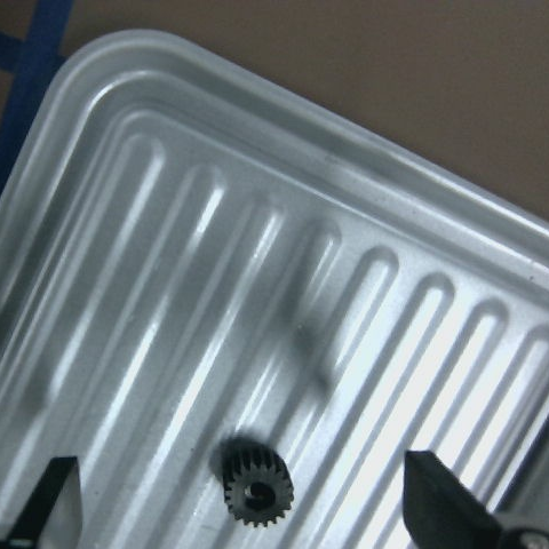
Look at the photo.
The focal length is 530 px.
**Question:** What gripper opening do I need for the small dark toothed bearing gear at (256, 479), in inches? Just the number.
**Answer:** 0.8

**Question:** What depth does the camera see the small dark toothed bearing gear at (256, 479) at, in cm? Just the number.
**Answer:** 16.5

